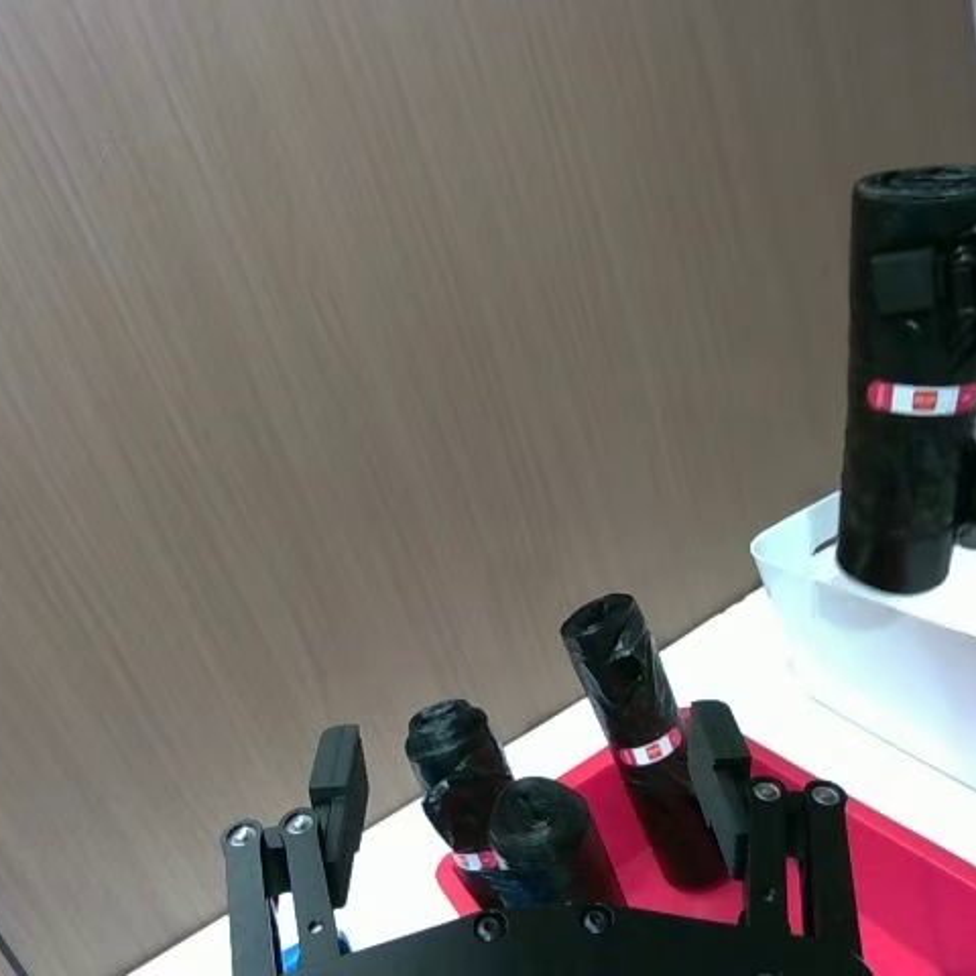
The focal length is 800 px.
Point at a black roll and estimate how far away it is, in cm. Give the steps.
Pixel: (604, 635)
Edges: (592, 603), (709, 883)
Size in pixels = √((709 - 592)² + (883 - 603)²) = 303 px
True size ≈ 16.1 cm
Distance = focal length · true size / size in pixels = 800 · 16.1 / 303 = 42.5 cm
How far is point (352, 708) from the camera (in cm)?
55.9
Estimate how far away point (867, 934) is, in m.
0.38
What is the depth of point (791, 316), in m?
0.68
